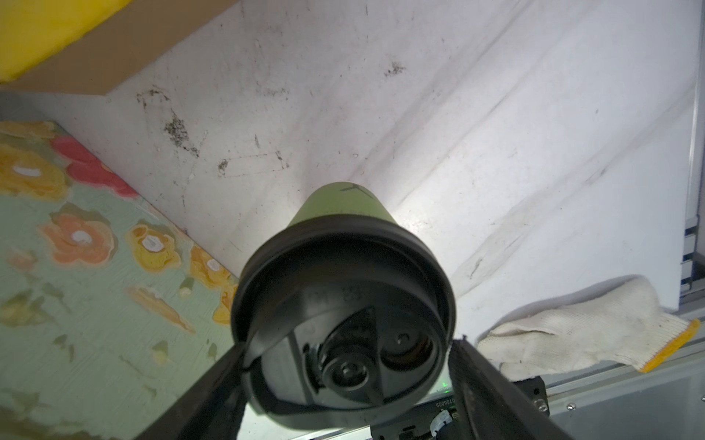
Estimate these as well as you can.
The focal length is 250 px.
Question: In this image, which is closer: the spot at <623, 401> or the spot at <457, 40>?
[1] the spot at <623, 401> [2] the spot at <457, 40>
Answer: [2] the spot at <457, 40>

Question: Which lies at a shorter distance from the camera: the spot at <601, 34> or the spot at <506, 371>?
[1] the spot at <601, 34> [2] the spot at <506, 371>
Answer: [1] the spot at <601, 34>

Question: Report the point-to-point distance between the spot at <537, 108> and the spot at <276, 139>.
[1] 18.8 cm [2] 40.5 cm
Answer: [1] 18.8 cm

